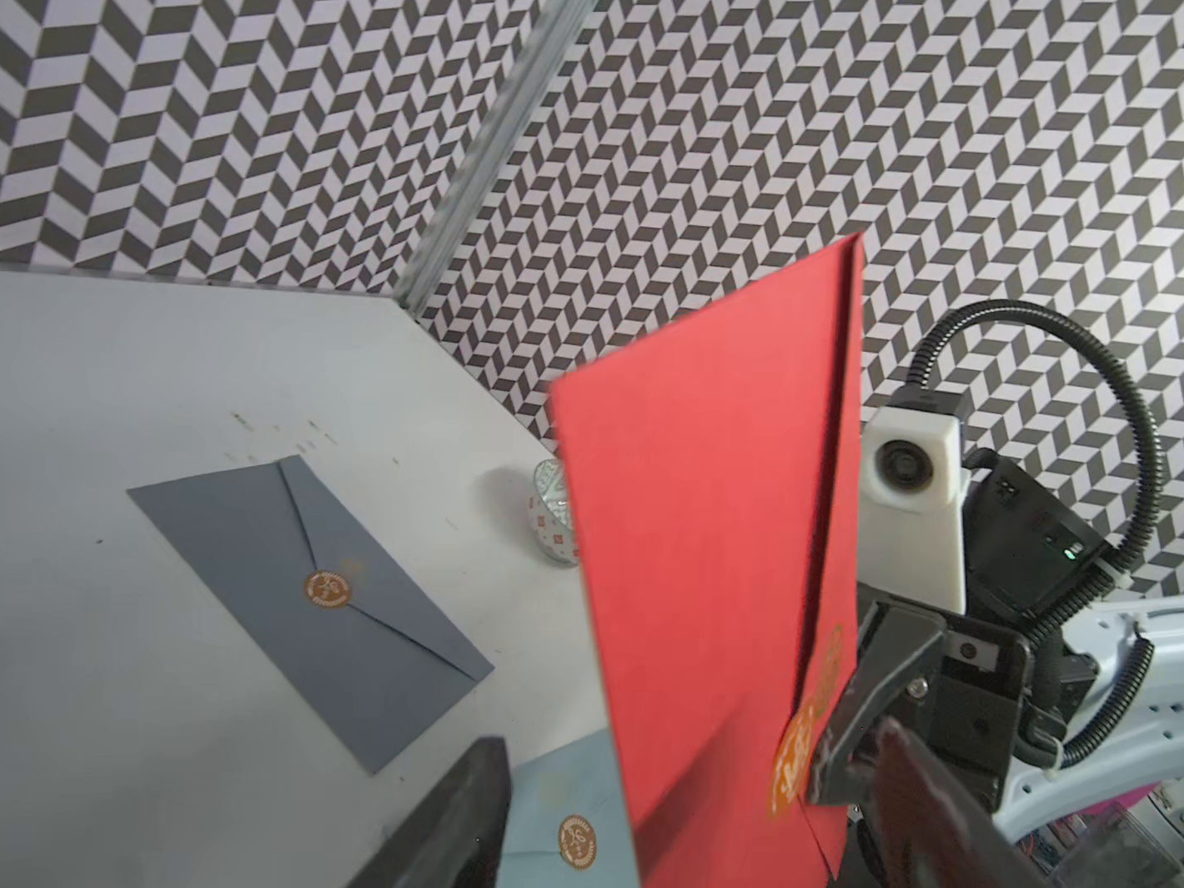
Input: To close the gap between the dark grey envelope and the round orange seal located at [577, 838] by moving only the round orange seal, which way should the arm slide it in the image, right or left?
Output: Left
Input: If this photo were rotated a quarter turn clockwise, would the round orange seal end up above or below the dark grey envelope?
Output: Below
